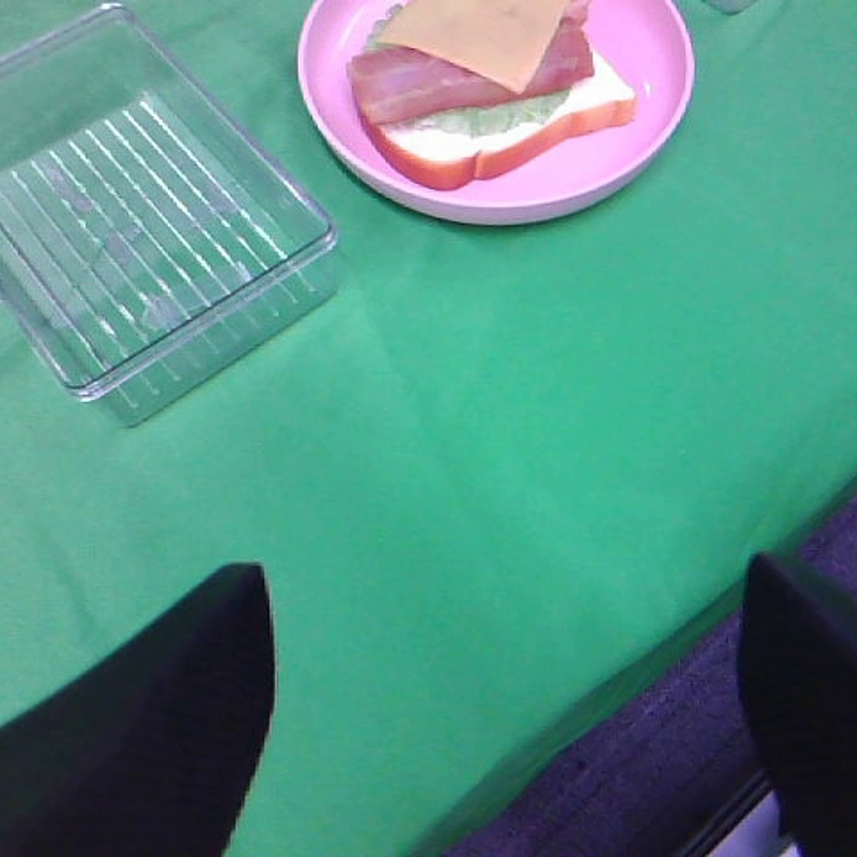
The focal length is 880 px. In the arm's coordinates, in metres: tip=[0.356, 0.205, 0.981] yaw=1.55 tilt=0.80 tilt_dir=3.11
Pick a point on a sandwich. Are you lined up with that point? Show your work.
Sandwich: at (468, 88)
Where the gripper would land if lowered vertically: (483, 738)
Offset right in the image ≈ -0.012 m
Offset up in the image ≈ 0.312 m
Image right, in the arm's axes = (cos(yaw), sin(yaw)) = (cos(1.55), sin(1.55)) = (0.021, 1.000)
Image up, in the arm's axes = (-sin(yaw), cos(yaw)) = (-1.000, 0.021)
Move = offset right × image right + offset up × image up = -0.012 × (0.021, 1.000) + 0.312 × (-1.000, 0.021) = (-0.312, -0.005) m
Target = tip + move = (0.356, 0.205) + (-0.312, -0.005) = (0.044, 0.200) m
Distance to move = √((-0.312)² + (-0.005)²) = 0.312 m
Lined up (within 0.02 m)? 0.312 ≥ 0.02, so no
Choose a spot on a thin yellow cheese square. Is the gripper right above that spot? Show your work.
Thin yellow cheese square: at (493, 36)
Where the gripper would land if lowered vertically: (483, 738)
Offset right in the image ≈ 0.001 m
Offset up in the image ≈ 0.347 m
Image right, in the arm's axes = (cos(yaw), sin(yaw)) = (cos(1.55), sin(1.55)) = (0.021, 1.000)
Image up, in the arm's axes = (-sin(yaw), cos(yaw)) = (-1.000, 0.021)
Move = offset right × image right + offset up × image up = 0.001 × (0.021, 1.000) + 0.347 × (-1.000, 0.021) = (-0.347, 0.008) m
Target = tip + move = (0.356, 0.205) + (-0.347, 0.008) = (0.009, 0.213) m
Distance to move = √((-0.347)² + 0.008²) = 0.347 m
Lined up (within 0.02 m)? 0.347 ≥ 0.02, so no
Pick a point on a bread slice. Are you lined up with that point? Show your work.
Bread slice: at (441, 159)
Where the gripper would land if lowered vertically: (483, 738)
Offset right in the image ≈ -0.026 m
Offset up in the image ≈ 0.275 m
Image right, in the arm's axes = (cos(yaw), sin(yaw)) = (cos(1.55), sin(1.55)) = (0.021, 1.000)
Image up, in the arm's axes = (-sin(yaw), cos(yaw)) = (-1.000, 0.021)
Move = offset right × image right + offset up × image up = -0.026 × (0.021, 1.000) + 0.275 × (-1.000, 0.021) = (-0.276, -0.020) m
Target = tip + move = (0.356, 0.205) + (-0.276, -0.020) = (0.080, 0.185) m
Distance to move = √((-0.276)² + (-0.020)²) = 0.277 m
Lined up (within 0.02 m)? 0.277 ≥ 0.02, so no
